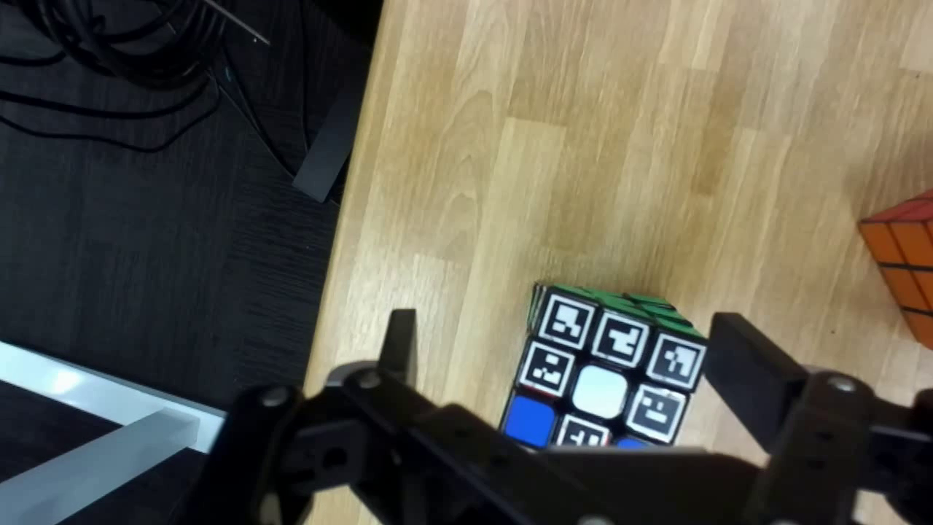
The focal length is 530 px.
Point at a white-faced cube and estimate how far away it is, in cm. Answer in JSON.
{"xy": [549, 362], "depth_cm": 15.5}
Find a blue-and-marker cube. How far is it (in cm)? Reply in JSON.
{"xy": [610, 367], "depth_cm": 15.2}
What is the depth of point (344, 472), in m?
0.115
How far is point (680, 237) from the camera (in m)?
0.216
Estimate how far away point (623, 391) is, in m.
0.153
